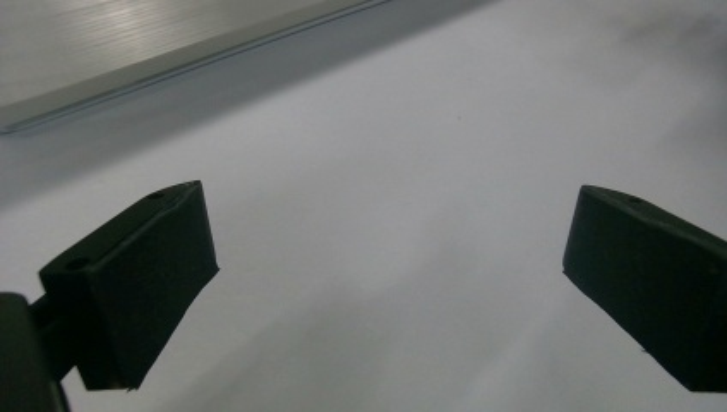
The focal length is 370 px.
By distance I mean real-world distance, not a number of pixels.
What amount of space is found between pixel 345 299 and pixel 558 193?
117 millimetres

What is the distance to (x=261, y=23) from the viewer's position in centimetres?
21.7

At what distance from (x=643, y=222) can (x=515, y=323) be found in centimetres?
7.9

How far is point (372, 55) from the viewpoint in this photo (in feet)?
0.77

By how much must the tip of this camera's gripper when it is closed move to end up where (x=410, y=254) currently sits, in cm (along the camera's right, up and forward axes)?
(0.9, -1.8, 4.2)

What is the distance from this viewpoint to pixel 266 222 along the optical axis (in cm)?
15.7

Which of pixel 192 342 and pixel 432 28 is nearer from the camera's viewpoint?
pixel 192 342

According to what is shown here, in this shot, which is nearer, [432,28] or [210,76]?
[210,76]

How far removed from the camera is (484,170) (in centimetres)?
18.5

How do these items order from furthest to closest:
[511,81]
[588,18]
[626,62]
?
[588,18] > [626,62] > [511,81]

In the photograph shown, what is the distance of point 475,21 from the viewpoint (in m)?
0.27

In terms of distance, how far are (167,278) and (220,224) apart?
82mm

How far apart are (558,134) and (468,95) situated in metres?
0.05

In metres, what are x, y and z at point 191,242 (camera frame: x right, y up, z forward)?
(-0.039, -0.008, 0.083)

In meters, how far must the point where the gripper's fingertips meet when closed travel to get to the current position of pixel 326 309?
0.05

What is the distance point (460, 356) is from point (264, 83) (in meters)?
0.17

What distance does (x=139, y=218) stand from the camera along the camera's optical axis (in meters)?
0.07

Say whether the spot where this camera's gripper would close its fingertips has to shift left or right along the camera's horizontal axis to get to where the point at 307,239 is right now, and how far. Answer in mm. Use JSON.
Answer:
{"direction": "left", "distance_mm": 33}

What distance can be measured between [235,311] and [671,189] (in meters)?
0.22

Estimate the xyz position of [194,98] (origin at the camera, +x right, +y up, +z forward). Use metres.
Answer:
(-0.090, 0.057, 0.197)

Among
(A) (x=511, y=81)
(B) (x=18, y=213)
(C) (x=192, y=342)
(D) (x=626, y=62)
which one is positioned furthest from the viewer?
(D) (x=626, y=62)

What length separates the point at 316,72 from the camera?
8.64 inches

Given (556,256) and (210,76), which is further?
(210,76)

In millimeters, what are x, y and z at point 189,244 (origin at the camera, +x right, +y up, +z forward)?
(-39, -8, 82)

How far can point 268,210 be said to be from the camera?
0.526ft

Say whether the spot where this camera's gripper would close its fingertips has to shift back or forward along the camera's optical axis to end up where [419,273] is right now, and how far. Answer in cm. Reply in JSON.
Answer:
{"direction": "forward", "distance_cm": 3.7}

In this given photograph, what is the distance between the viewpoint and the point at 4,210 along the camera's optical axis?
149 millimetres
